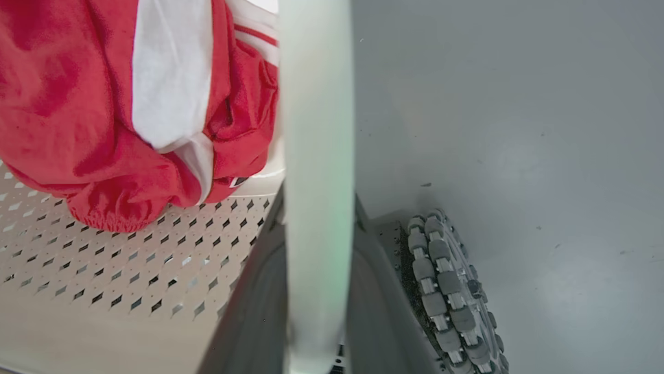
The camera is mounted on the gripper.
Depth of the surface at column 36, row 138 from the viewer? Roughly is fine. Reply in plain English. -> The depth of the surface at column 36, row 138 is 187 mm.
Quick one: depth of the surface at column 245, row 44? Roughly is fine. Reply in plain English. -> Seen from the camera, the surface at column 245, row 44 lies at a depth of 201 mm.
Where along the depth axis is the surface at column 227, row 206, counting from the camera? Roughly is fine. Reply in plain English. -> The depth of the surface at column 227, row 206 is 232 mm.
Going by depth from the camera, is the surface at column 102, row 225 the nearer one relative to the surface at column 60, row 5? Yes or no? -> no
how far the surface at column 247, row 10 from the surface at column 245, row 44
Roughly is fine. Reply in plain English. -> A straight line from the surface at column 247, row 10 to the surface at column 245, row 44 would be 20 mm long.
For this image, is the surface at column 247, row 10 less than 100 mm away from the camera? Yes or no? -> no
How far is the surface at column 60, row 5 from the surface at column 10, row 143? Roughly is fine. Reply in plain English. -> The distance from the surface at column 60, row 5 to the surface at column 10, row 143 is 90 mm.
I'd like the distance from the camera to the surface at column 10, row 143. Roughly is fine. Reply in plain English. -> The range from the camera to the surface at column 10, row 143 is 189 mm.
